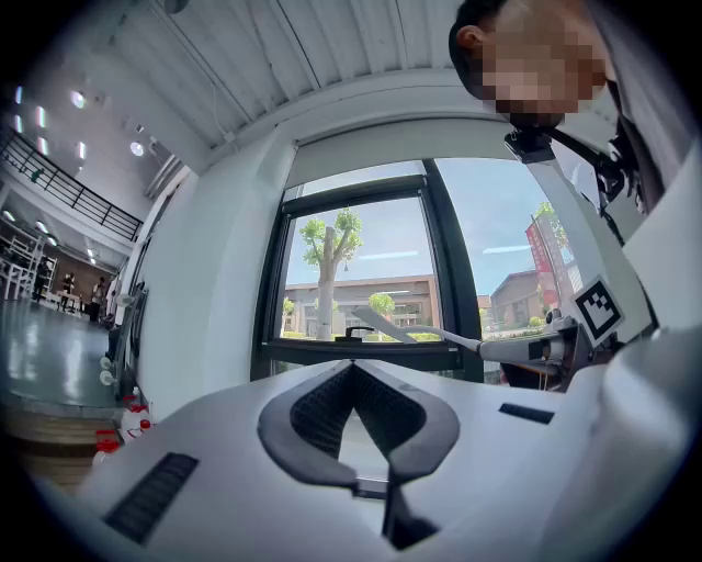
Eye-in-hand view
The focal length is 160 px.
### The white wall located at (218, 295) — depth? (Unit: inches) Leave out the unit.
24.6

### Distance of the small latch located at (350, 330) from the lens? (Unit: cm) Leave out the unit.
73.8

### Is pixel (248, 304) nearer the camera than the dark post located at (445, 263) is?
no

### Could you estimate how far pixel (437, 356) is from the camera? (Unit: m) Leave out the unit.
0.572

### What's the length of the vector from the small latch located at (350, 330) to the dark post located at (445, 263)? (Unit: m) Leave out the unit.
0.515

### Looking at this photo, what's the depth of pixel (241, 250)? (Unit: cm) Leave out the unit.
75.9

